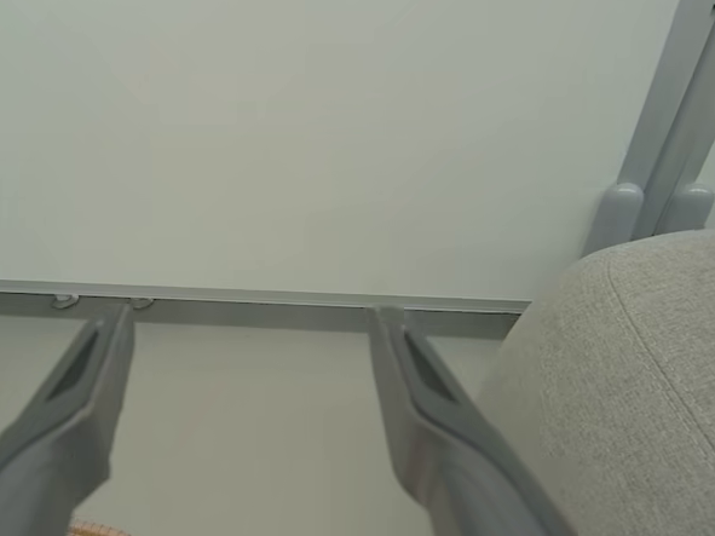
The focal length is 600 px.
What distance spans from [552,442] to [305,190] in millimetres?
382

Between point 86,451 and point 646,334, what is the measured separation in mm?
315

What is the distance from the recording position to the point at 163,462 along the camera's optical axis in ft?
1.975

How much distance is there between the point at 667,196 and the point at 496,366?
13.18 inches

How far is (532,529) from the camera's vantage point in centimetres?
7.1

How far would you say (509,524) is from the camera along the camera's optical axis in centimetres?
7.1

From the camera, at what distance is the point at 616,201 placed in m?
0.660

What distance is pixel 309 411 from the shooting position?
0.678 meters

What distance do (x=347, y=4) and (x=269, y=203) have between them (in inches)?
8.61

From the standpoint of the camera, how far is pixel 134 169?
0.619m

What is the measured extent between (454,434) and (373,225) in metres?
0.598

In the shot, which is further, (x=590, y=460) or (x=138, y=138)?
(x=138, y=138)

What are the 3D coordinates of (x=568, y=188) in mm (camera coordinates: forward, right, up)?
(663, 211, 82)

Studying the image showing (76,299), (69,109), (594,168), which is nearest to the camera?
(69,109)

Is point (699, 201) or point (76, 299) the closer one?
point (699, 201)

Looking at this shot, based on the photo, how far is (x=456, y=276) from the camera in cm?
72.3

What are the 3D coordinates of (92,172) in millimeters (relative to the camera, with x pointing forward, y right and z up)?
(617, -292, 107)

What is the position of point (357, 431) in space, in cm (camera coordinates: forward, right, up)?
(66.2, -0.1, -17.9)

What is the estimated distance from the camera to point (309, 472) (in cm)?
61.4

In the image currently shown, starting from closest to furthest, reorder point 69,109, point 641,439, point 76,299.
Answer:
point 641,439 → point 69,109 → point 76,299

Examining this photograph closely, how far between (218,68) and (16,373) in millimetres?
455

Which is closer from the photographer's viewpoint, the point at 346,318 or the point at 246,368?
the point at 246,368

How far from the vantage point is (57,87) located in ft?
1.833
